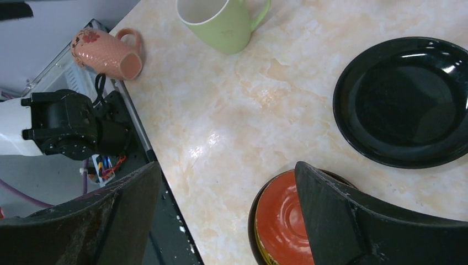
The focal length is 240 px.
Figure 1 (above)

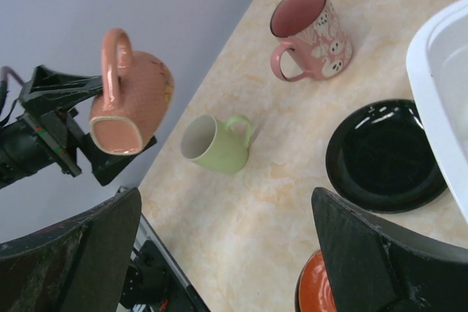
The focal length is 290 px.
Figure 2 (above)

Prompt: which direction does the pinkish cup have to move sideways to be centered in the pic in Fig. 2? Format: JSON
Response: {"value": "left"}

